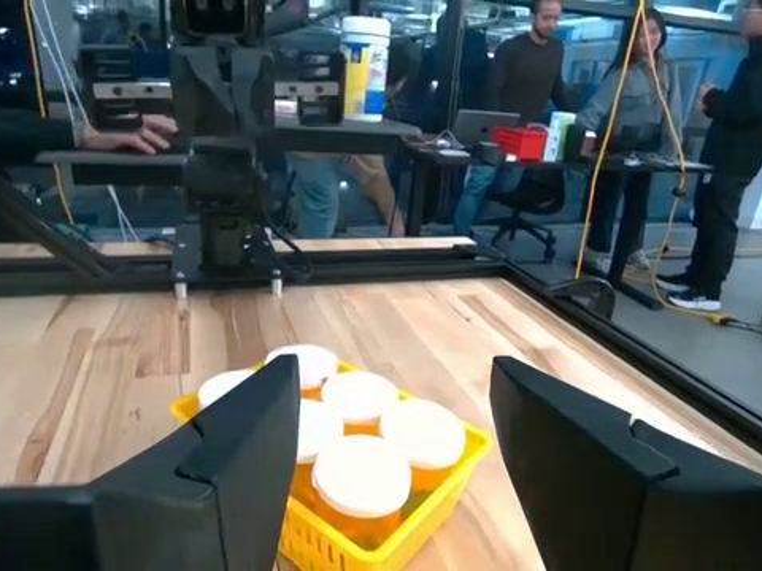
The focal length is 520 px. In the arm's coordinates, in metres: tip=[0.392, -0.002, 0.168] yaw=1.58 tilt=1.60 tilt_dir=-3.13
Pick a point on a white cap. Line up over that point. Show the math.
White cap: pixel (361, 468)
Where the gripper would land: below the image
Offset right in the image: about -0.004 m
Offset up in the image: about 0.104 m
Image right, in the arm's axes = (cos(yaw), sin(yaw)) = (cos(1.58), sin(1.58)) = (-0.009, 1.000)
Image up, in the arm's axes = (-sin(yaw), cos(yaw)) = (-1.000, -0.009)
Move = offset right * image right + offset up * image up = -0.004 * (-0.009, 1.000) + 0.104 * (-1.000, -0.009) = (-0.104, -0.005) m
Goal = tip + move = (0.392, -0.002) + (-0.104, -0.005) = (0.288, -0.007) m
Length of the move = sqrt((-0.104)^2 + (-0.005)^2) = 0.104 m
Already lined up (within 0.02 m)? 0.104 >= 0.02, so no
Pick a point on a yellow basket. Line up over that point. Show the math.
Yellow basket: pixel (315, 546)
Where the gripper would land: below the image
Offset right in the image: about -0.024 m
Offset up in the image: about 0.088 m
Image right, in the arm's axes = (cos(yaw), sin(yaw)) = (cos(1.58), sin(1.58)) = (-0.009, 1.000)
Image up, in the arm's axes = (-sin(yaw), cos(yaw)) = (-1.000, -0.009)
Move = offset right * image right + offset up * image up = -0.024 * (-0.009, 1.000) + 0.088 * (-1.000, -0.009) = (-0.088, -0.025) m
Goal = tip + move = (0.392, -0.002) + (-0.088, -0.025) = (0.304, -0.027) m
Length of the move = sqrt((-0.088)^2 + (-0.025)^2) = 0.091 m
Already lined up (within 0.02 m)? 0.091 >= 0.02, so no
